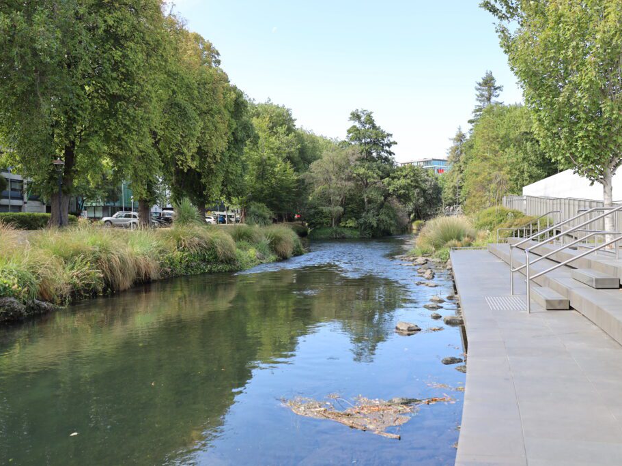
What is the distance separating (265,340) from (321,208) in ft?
136

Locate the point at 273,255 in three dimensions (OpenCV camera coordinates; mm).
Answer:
(-1902, 1140, 26064)

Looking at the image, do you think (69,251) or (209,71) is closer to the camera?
(69,251)

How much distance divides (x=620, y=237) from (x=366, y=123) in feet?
153

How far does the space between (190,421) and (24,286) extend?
7603 mm

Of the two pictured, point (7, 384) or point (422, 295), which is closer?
point (7, 384)

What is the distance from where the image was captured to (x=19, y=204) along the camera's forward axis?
60.7 meters

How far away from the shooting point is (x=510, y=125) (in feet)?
169

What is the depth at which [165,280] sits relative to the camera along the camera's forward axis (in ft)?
57.5

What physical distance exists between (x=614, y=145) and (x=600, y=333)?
10.8 m

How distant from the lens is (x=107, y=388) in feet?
21.1

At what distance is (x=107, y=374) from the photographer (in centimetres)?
702

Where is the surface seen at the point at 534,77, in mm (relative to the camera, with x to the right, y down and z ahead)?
(6828, -4763, 15915)

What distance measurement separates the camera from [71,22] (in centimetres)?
1674

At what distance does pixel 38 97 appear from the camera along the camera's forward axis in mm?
15913

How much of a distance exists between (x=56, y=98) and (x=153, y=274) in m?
6.85

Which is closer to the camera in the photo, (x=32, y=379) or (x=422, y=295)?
(x=32, y=379)

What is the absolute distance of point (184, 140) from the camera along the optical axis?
26139 mm

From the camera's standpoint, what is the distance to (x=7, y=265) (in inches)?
429

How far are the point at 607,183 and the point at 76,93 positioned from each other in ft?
58.3

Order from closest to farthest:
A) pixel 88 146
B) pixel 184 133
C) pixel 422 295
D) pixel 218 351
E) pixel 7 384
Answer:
pixel 7 384, pixel 218 351, pixel 422 295, pixel 88 146, pixel 184 133

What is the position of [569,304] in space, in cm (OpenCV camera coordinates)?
(391, 109, 789)

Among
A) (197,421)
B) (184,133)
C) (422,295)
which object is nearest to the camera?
(197,421)
